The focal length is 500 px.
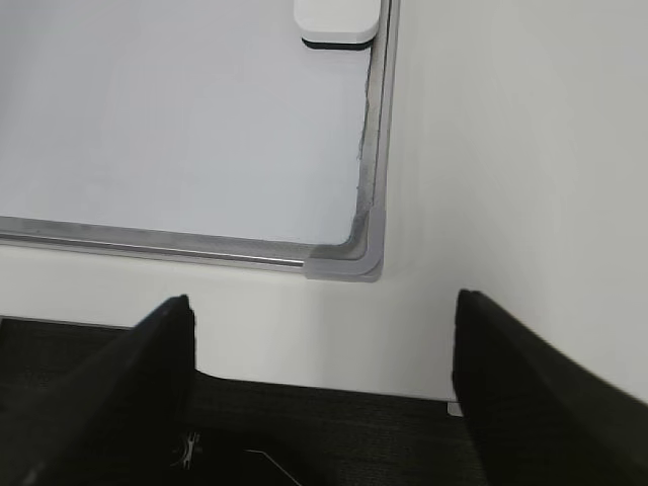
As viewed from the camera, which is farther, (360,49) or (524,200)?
(360,49)

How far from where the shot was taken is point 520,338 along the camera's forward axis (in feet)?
0.307

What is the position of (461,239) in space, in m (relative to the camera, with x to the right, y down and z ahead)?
(0.088, 0.010, 0.323)

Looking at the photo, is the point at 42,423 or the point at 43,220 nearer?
the point at 42,423

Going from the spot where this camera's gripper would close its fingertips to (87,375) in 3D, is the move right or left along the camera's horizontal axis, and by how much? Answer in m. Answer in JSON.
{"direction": "left", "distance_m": 0.039}

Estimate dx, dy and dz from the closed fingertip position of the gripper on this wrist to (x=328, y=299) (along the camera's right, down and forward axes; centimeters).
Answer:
(0.3, 2.2, 19.6)

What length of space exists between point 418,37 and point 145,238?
0.813 feet

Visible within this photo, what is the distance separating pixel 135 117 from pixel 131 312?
0.143 m

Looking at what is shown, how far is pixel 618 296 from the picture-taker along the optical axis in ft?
0.991

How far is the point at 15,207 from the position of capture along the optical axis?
1.154 ft

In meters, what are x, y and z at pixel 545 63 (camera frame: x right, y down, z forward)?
(0.158, -0.117, 0.362)

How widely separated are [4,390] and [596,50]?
46.40 inches

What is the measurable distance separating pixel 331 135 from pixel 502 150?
0.387 feet

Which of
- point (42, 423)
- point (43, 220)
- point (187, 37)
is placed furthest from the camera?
point (187, 37)

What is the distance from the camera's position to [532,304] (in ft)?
1.005

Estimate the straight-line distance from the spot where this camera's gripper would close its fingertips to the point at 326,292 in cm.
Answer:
19.9

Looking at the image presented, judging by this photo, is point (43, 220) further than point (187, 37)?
No

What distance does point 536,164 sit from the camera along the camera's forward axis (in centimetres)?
33.5

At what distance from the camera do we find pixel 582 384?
7.9 cm

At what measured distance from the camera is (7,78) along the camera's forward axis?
0.391 metres

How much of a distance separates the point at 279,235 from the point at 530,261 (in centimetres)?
16.0

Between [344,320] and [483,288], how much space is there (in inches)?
3.51

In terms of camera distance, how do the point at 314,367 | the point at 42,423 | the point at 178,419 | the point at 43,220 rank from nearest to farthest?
the point at 42,423 → the point at 178,419 → the point at 314,367 → the point at 43,220

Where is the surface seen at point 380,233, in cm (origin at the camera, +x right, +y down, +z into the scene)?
(3.5, 0.6, 31.9)

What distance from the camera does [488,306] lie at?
107 mm

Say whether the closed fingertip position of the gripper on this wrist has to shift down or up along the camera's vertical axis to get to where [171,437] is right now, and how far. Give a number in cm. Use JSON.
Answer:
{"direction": "down", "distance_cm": 1.9}

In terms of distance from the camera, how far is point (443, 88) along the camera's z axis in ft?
1.187
